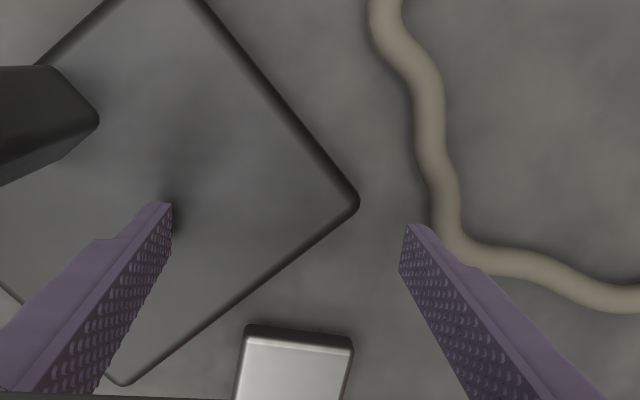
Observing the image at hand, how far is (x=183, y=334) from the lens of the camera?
0.229 m

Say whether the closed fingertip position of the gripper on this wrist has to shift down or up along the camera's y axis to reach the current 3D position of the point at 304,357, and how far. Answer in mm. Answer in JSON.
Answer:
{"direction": "down", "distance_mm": 65}

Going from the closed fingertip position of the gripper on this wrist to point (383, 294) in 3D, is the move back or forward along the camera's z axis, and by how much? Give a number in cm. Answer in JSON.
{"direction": "forward", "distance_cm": 4.5}

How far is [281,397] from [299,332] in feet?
0.116

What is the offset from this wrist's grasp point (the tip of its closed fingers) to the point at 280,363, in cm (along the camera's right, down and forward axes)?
(-0.7, 6.8, 3.4)

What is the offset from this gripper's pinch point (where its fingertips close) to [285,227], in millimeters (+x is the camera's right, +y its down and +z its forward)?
(-3, -4, 10)

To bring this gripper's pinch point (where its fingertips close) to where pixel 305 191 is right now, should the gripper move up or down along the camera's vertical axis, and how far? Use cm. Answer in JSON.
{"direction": "up", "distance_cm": 2.1}

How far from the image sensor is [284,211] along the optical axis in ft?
0.705

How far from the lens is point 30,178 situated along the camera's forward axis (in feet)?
0.659

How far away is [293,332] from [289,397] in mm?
35

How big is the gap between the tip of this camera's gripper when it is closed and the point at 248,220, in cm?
2.2

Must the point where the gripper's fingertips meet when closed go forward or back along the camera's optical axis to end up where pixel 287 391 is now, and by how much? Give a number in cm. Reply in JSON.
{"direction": "forward", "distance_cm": 3.9}

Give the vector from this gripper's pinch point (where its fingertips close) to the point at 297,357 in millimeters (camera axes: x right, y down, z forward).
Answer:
(2, 64, 34)

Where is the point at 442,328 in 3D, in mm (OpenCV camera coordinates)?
(41, 43, 157)

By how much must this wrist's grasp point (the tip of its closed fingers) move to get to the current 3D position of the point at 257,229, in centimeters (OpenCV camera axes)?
(-1.6, -0.3, 0.9)

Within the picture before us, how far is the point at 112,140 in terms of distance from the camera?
0.199 meters

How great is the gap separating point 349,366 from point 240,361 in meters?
0.057

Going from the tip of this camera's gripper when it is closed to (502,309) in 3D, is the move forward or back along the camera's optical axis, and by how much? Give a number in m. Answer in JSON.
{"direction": "back", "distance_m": 0.069}

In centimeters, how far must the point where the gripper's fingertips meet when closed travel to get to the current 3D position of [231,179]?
3.7

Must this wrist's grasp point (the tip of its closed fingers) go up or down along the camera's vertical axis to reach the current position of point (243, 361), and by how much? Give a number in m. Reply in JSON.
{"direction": "down", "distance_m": 0.066}
